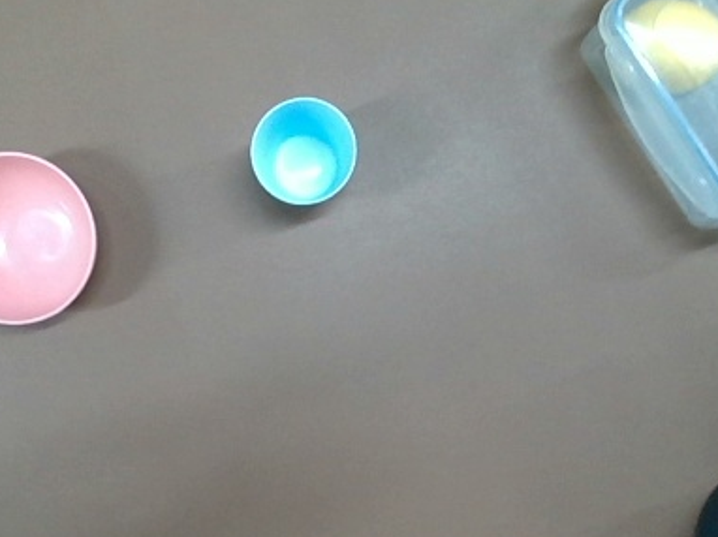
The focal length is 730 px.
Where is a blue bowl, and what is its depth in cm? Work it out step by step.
Position in the image: (301, 145)
Endpoints: (303, 98), (303, 205)
Apparent size = 205 - 98 = 107 px
Real size ≈ 8.3 cm
Depth = focal length × real size / apparent size = 730 × 8.3 / 107 = 56.6 cm
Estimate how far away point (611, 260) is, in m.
0.602
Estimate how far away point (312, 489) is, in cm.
63.3
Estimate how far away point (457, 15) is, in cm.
58.6
